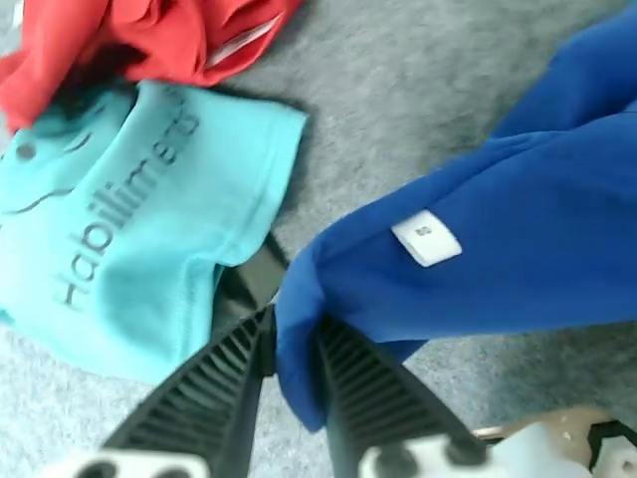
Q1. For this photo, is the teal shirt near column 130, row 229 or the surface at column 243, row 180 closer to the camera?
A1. the teal shirt near column 130, row 229

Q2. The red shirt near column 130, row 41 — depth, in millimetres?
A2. The depth is 236 mm.

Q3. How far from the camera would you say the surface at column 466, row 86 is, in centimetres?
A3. About 23.3 cm from the camera.

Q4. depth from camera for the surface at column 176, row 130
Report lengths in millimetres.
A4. I'd estimate 240 mm.

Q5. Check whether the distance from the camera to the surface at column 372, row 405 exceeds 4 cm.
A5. Yes.

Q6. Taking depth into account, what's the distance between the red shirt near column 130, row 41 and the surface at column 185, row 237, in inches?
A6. Around 4.4 in.

